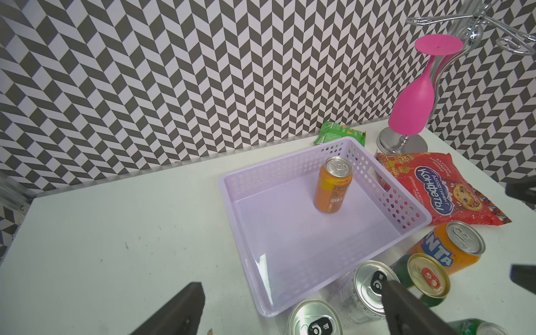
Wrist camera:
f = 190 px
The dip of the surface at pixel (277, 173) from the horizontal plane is 85°.
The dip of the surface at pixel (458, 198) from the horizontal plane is 9°.
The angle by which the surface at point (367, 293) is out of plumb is 81°.
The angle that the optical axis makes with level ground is 46°.
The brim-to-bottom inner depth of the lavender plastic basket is 8 centimetres.
